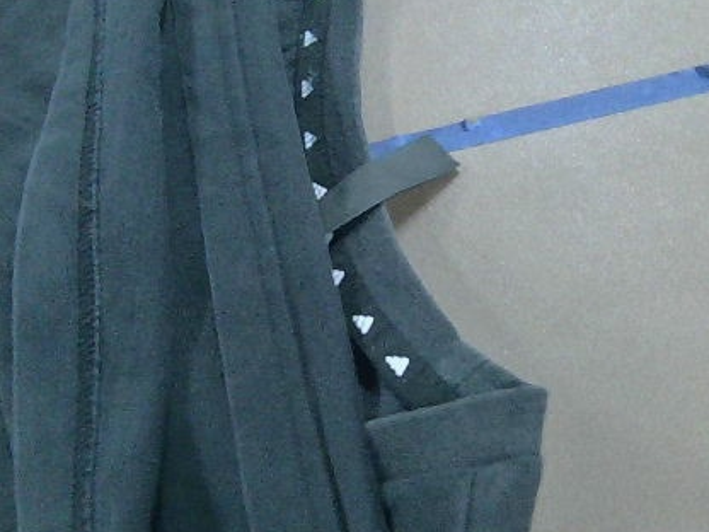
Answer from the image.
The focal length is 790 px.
Query: Check whether the distance from the camera to pixel column 449, row 150 exceeds 0.4 metres. Reply YES or NO.
Result: NO
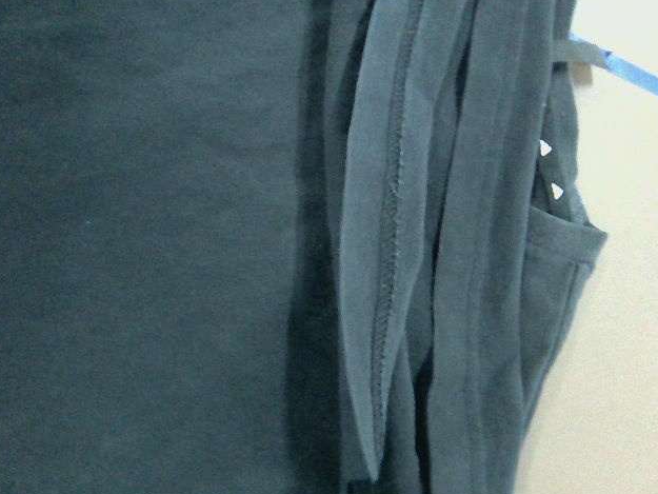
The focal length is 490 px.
Query: Check whether the distance from the camera to pixel column 630, row 302 exceeds 0.52 metres. Reply YES or NO.
Result: NO
